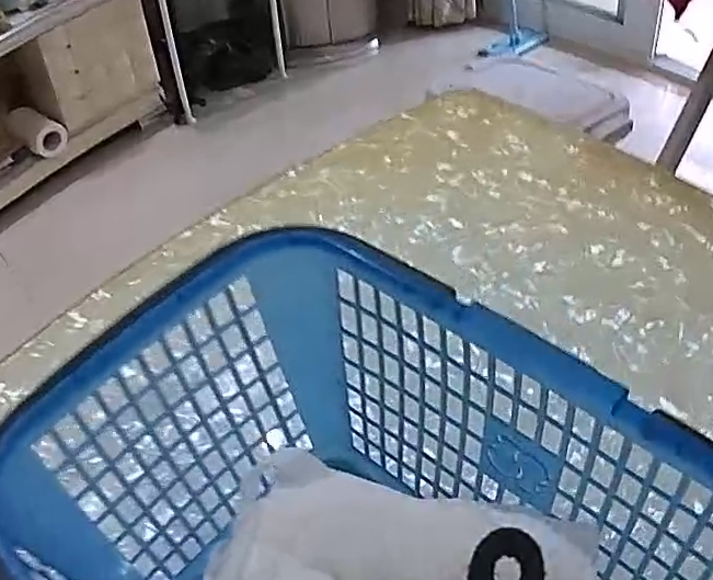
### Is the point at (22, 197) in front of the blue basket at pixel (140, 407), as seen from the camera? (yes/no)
No

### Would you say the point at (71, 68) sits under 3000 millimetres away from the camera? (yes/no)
Yes

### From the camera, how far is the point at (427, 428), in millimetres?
275 millimetres

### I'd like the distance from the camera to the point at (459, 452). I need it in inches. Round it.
11 inches

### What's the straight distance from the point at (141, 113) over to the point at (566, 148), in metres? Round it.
1.36 metres

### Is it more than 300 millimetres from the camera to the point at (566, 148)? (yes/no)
Yes

